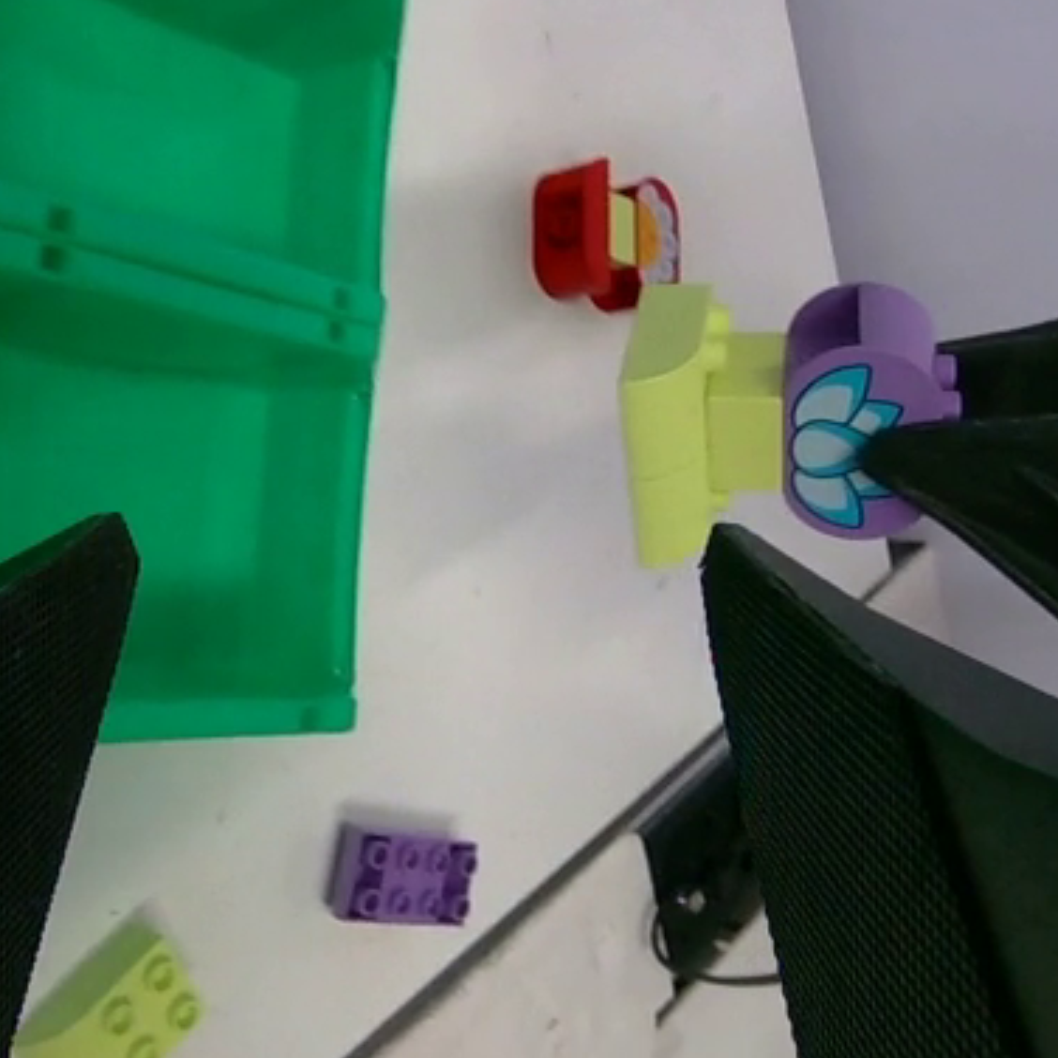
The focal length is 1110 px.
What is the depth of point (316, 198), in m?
0.399
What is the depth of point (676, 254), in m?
0.545
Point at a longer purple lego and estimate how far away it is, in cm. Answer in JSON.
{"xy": [392, 876], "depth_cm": 40.3}
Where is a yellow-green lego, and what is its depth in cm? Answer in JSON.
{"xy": [699, 384], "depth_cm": 28.5}
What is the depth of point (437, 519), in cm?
45.8
